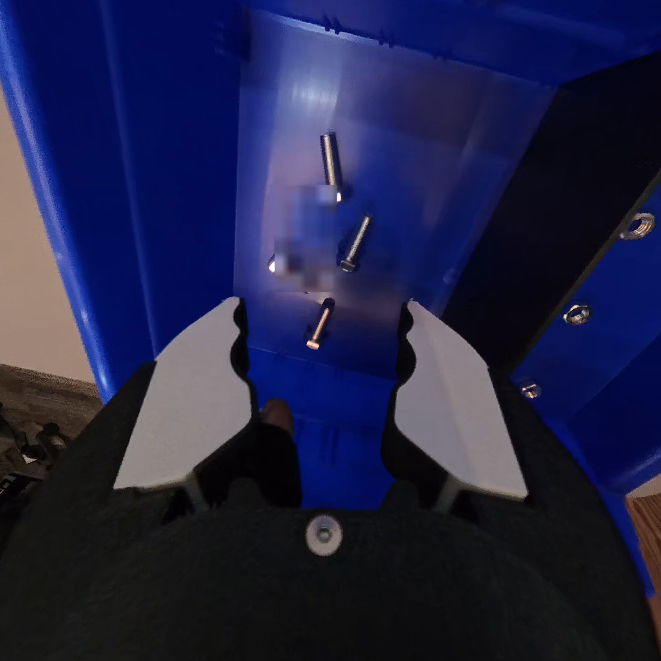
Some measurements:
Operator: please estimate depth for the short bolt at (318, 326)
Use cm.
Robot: 20.0 centimeters
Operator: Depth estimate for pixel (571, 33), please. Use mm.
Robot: 85 millimeters
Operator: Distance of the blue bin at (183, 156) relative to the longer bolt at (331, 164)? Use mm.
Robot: 66 millimeters
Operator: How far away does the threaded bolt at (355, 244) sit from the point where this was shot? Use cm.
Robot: 16.6 centimeters
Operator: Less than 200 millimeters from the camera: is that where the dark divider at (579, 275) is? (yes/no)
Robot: Yes
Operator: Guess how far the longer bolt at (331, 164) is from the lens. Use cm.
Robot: 14.6 centimeters
